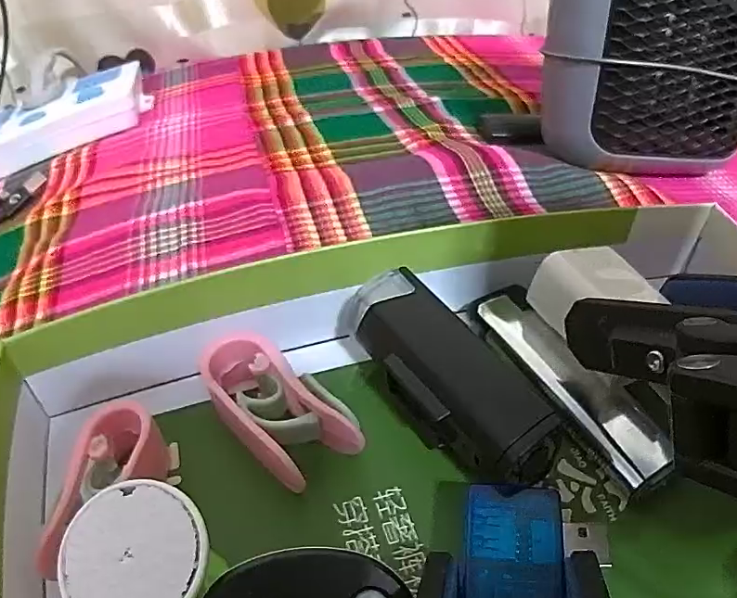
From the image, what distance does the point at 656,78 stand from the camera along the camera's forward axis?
219mm

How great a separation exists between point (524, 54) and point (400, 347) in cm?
36.0

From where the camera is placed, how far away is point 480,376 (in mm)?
130

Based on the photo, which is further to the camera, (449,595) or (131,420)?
(131,420)

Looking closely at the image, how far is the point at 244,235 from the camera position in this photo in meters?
0.23

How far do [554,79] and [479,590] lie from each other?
0.713 ft

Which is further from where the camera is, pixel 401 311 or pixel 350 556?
pixel 401 311

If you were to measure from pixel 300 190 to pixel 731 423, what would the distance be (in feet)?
0.68

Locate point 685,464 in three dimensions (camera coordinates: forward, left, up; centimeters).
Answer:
(6.9, -4.4, -2.2)

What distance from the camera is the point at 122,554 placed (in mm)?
94

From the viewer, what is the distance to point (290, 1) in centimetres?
40.6

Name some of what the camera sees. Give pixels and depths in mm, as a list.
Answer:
- silver bar (571,386): 147 mm
- white round cap (131,556): 94 mm
- pink clips (274,403): 142 mm
- green-rimmed box (340,260): 158 mm
- blue USB stick (510,589): 100 mm

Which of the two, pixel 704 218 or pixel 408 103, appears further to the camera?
pixel 408 103

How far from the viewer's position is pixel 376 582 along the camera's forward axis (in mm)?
98

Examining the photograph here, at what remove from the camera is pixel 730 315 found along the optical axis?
0.323 ft

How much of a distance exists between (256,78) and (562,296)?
0.30 meters

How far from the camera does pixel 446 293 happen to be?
6.75 inches

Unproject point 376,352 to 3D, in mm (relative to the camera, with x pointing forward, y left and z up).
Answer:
(150, -2, -14)
